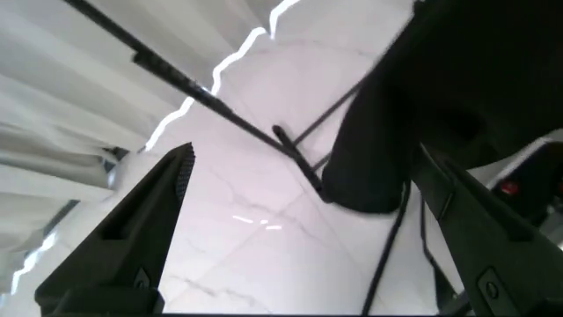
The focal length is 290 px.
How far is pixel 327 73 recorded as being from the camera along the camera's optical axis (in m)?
1.213

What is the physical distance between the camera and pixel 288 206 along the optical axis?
112.0 centimetres

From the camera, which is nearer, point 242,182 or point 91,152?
point 242,182

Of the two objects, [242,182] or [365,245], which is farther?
[242,182]

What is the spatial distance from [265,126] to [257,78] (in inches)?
10.53

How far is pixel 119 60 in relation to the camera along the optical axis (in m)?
1.198

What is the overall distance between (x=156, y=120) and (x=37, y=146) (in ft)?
1.744

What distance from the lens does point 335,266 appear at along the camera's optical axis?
38.34 inches

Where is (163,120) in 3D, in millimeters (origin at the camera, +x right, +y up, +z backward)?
(-638, 217, -1574)

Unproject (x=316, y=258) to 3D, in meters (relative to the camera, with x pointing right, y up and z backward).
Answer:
(0.130, -0.349, -1.010)

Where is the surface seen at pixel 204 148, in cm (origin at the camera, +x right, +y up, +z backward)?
(-36.8, 5.5, -141.6)

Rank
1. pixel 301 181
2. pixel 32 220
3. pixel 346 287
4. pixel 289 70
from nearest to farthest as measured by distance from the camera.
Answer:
pixel 346 287
pixel 301 181
pixel 289 70
pixel 32 220

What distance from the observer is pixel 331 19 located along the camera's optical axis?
1279 millimetres

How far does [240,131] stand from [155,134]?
563mm

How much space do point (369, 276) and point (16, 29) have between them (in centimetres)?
143.8

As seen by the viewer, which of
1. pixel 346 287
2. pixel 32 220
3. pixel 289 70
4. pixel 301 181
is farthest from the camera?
pixel 32 220

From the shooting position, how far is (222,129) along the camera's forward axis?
55.01 inches

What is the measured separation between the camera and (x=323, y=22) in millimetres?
1296

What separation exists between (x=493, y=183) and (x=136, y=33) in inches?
51.27

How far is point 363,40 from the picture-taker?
3.861 feet

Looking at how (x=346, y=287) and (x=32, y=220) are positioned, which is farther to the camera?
(x=32, y=220)

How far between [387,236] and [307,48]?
2.845ft

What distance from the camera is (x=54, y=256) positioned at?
1.722 meters
